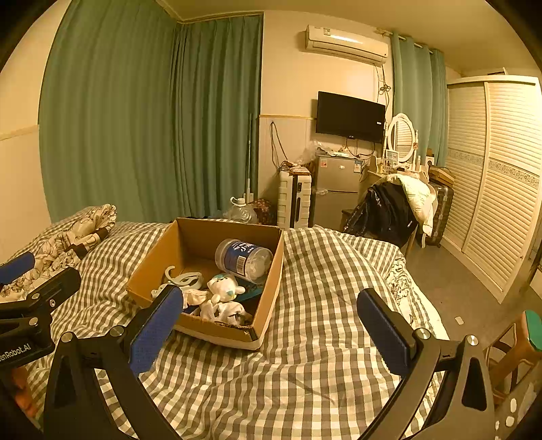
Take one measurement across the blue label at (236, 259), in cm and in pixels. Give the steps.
True span ≈ 5.4 cm
Edge pixels: (231, 271), (246, 242)
Span in pixels = √((246 − 231)² + (271 − 242)²) = 33 px
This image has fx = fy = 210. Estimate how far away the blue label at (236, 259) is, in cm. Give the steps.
Depth = focal length × true span ÷ span in pixels = 210 × 5.4 ÷ 33 = 34.4 cm
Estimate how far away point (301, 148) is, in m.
1.963
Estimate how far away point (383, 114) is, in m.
1.709
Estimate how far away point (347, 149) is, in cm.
192.9
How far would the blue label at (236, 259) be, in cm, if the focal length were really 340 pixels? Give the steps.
Depth = focal length × true span ÷ span in pixels = 340 × 5.4 ÷ 33 = 55.6 cm
